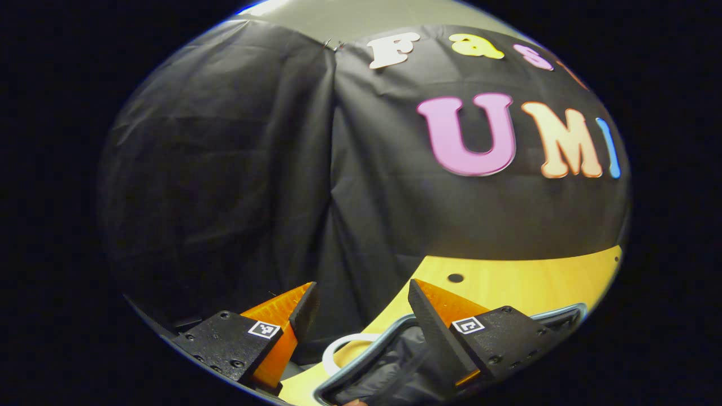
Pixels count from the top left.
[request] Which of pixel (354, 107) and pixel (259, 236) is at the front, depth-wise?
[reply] pixel (354, 107)
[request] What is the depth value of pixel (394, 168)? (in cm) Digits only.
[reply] 55.4
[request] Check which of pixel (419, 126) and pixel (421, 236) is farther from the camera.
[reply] pixel (421, 236)
